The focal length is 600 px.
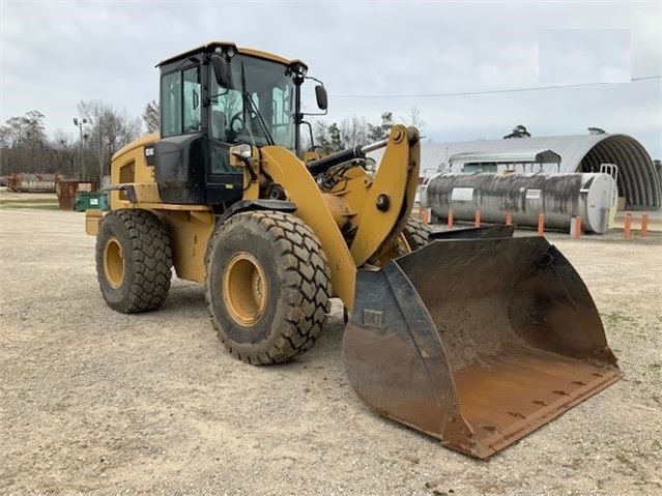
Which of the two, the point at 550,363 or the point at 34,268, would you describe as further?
the point at 34,268

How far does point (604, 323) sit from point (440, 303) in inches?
117

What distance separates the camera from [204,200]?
5836 mm

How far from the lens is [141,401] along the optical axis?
4012 millimetres

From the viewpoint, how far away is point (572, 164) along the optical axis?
31.8 m

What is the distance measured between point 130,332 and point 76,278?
12.4 feet

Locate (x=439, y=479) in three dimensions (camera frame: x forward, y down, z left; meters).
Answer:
(3.00, 1.16, -0.55)

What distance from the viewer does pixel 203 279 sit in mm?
6176

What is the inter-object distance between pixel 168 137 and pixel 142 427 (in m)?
3.53

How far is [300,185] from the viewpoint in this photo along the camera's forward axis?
4.95 m

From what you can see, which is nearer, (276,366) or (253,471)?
(253,471)

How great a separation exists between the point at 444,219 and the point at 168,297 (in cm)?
1696

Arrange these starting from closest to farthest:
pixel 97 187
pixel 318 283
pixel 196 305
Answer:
pixel 318 283 → pixel 196 305 → pixel 97 187

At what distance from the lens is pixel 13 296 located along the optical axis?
24.7 feet

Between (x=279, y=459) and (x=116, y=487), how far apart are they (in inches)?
32.4

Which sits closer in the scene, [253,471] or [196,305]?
[253,471]

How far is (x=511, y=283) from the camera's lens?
15.9ft

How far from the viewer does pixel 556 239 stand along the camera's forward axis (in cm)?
1773

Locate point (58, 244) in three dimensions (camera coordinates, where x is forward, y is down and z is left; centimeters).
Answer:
(1399, -7, 637)

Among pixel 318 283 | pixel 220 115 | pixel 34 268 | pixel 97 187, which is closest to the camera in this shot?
pixel 318 283

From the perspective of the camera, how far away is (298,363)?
15.8 ft

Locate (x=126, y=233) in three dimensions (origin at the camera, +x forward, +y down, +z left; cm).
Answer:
(636, -15, 217)

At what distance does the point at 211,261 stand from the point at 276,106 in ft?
6.53
